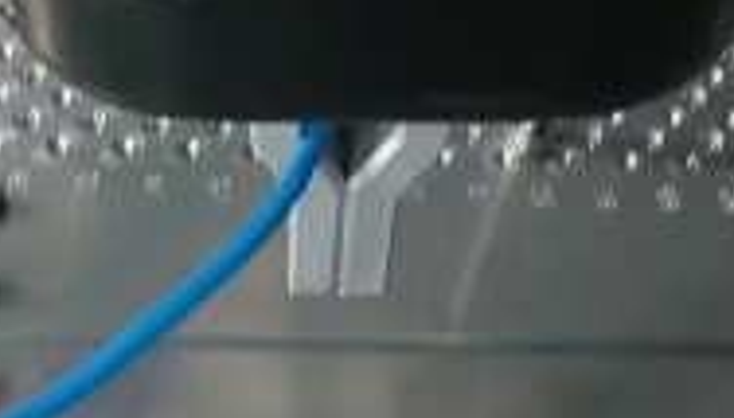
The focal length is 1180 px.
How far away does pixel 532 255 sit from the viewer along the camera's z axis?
35.6 cm

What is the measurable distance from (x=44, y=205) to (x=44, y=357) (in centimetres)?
5.3

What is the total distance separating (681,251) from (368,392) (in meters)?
0.112

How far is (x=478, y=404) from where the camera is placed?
1.050 ft

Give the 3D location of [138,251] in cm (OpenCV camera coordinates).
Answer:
(-6.5, 1.2, 33.3)

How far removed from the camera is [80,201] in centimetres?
34.1

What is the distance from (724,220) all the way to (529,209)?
0.061m

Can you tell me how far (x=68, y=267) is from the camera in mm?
325

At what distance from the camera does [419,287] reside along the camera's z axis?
1.122ft

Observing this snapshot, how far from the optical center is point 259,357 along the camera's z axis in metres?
0.317

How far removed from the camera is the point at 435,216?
36.0cm

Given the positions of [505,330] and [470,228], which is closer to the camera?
[505,330]

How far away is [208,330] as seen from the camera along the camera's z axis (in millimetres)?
320

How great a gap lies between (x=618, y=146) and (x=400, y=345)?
0.112 meters

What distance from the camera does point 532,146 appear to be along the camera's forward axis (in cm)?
38.5

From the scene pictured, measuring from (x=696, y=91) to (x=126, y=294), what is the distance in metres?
0.209

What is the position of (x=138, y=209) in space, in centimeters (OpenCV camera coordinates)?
(-6.7, 0.0, 34.3)

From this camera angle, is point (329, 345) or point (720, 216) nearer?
point (329, 345)

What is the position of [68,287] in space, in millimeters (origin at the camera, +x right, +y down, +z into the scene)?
(-82, 22, 322)

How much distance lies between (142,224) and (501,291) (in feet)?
0.345
